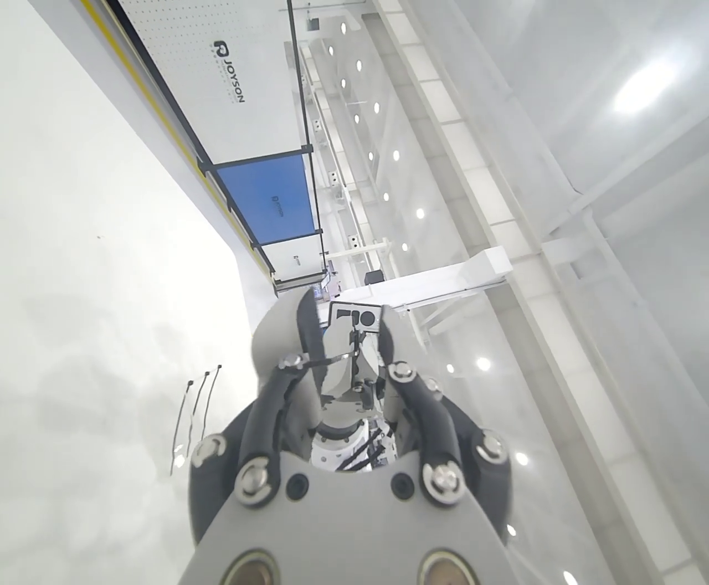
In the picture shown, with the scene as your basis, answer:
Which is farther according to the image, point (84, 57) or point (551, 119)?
point (551, 119)

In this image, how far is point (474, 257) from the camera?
10.176 ft

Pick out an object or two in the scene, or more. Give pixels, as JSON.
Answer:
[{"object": "zip tie", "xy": [332, 361]}]

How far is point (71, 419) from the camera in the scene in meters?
0.18

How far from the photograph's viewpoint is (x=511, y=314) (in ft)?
10.70

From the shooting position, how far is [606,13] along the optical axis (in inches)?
83.61

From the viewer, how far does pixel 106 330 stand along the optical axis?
9.13 inches

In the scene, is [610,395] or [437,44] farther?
[437,44]

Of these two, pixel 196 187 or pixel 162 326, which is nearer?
pixel 162 326

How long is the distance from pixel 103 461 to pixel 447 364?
4870 mm

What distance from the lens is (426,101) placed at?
3.57m

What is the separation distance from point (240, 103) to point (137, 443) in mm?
1865

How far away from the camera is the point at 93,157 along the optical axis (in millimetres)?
262

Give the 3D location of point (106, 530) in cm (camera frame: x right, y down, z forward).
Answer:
(-18.2, 17.4, 18.5)

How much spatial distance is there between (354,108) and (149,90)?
4869mm

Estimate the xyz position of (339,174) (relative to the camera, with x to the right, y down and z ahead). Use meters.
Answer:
(-0.169, -2.562, 5.058)

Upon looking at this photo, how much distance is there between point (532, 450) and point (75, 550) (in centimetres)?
442.7

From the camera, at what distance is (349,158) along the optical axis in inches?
202.93
